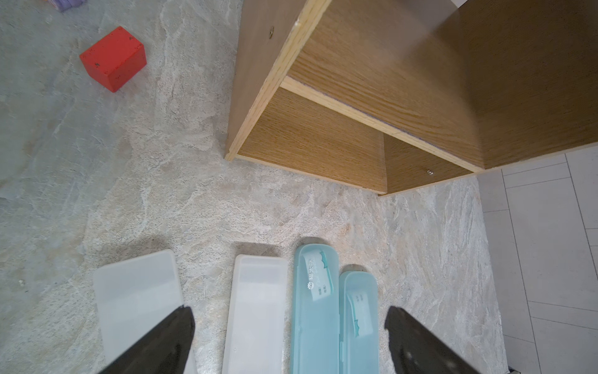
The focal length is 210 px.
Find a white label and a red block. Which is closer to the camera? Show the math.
White label: pixel (318, 279), depth ≈ 30.8 cm
Red block: pixel (113, 60), depth ≈ 22.3 cm
Comparison: 22.3 < 30.8
Closer to the camera: red block
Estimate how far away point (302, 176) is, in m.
0.345
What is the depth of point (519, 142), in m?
0.248
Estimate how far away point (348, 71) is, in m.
0.177
